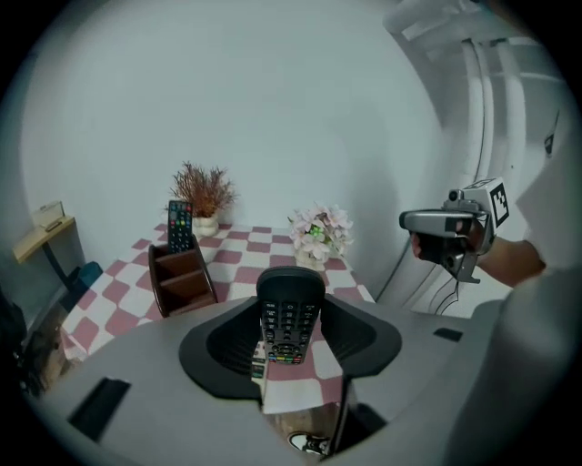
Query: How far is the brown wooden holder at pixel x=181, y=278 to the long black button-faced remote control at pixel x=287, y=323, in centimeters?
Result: about 23.0 cm
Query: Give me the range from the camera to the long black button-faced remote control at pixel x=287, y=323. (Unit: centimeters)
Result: about 8.9 cm
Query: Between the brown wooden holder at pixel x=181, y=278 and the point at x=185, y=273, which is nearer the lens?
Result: the brown wooden holder at pixel x=181, y=278
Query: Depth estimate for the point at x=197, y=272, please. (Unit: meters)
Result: about 0.227 m
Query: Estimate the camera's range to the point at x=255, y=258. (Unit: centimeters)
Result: about 42.9 cm
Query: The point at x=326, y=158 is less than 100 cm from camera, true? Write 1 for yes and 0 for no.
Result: 1
